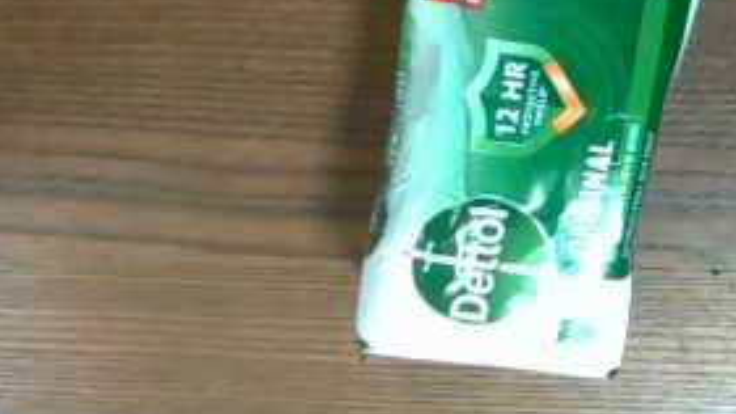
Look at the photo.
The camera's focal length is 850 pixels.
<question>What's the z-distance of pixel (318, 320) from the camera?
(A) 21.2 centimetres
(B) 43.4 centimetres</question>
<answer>(A) 21.2 centimetres</answer>
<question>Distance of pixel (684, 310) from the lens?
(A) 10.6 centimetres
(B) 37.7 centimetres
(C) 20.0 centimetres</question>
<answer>(C) 20.0 centimetres</answer>
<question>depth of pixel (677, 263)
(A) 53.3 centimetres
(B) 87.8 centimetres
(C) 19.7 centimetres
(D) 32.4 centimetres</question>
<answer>(C) 19.7 centimetres</answer>
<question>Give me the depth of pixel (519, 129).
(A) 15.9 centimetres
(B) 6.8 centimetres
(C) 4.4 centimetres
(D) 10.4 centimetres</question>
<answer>(A) 15.9 centimetres</answer>
